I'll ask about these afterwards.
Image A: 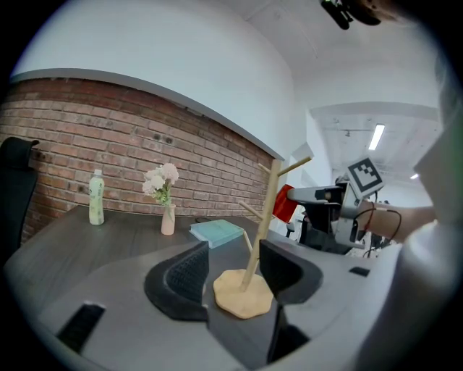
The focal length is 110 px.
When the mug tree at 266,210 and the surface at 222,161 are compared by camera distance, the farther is the surface at 222,161.
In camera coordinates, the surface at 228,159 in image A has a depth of 83.8 centimeters.
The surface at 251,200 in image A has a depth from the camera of 105.4 centimeters.
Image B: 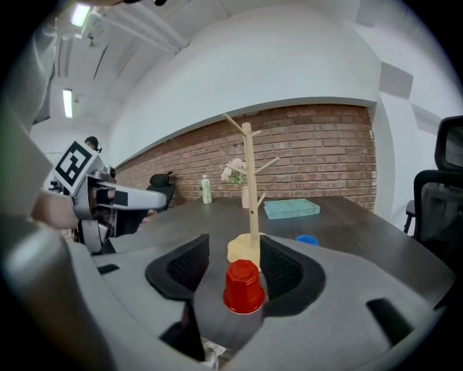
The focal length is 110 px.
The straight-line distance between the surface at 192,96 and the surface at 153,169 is 117.5 centimeters.
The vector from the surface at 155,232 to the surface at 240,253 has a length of 38.0 centimeters.
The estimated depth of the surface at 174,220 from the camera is 51.8 centimeters.
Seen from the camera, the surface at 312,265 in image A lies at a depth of 4.9 centimeters.
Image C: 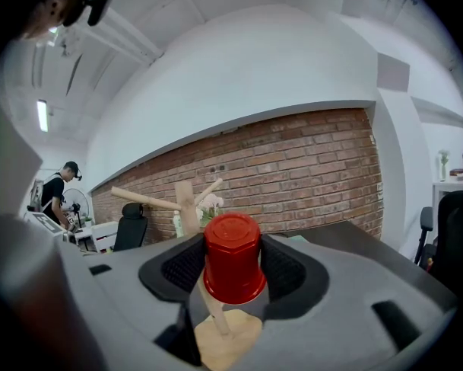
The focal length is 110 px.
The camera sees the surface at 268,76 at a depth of 47.8 centimeters.
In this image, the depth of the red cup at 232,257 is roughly 9.2 centimeters.
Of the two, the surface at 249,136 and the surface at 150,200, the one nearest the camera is the surface at 150,200.
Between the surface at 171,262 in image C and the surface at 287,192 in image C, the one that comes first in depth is the surface at 171,262 in image C.
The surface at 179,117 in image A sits 57.6 centimeters from the camera.
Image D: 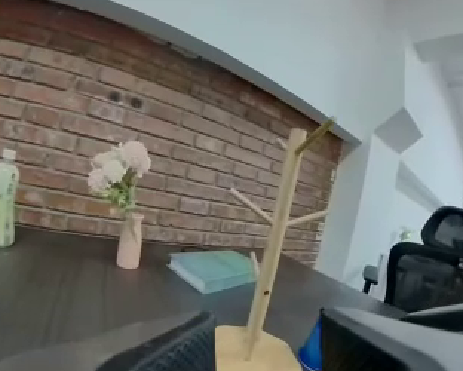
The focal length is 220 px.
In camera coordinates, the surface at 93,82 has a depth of 63.6 centimeters.
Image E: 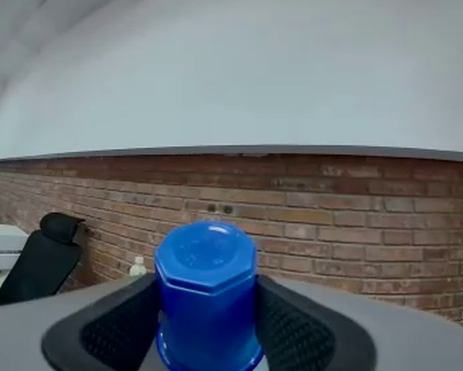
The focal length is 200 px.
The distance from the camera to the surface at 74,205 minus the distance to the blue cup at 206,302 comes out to 102.2 centimeters.
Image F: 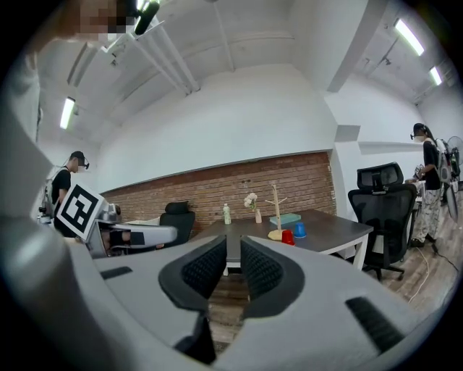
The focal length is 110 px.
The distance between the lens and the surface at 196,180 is 145.6 centimeters.
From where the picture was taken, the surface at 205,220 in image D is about 85.7 centimeters away.
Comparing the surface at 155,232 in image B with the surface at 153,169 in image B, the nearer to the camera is the surface at 155,232 in image B.
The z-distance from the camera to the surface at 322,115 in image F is 98.6 centimeters.
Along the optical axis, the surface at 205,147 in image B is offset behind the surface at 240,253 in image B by 73.8 centimeters.
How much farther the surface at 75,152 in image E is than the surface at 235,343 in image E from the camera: 92.7 centimeters.
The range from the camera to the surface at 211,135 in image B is 95.2 centimeters.
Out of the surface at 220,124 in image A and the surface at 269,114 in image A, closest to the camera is the surface at 220,124 in image A.
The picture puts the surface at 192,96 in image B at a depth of 83.7 centimeters.
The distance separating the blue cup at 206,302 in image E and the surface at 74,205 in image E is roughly 145.7 centimeters.
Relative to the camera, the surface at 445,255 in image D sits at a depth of 49.4 centimeters.
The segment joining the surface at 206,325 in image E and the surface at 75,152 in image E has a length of 136.6 centimeters.
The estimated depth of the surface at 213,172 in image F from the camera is 140.9 centimeters.
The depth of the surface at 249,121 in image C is 60.1 centimeters.
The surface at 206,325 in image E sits 9.4 centimeters from the camera.
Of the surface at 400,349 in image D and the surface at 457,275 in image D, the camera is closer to the surface at 400,349 in image D.
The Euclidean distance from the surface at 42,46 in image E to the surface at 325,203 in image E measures 388.6 centimeters.
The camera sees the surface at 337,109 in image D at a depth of 96.7 centimeters.
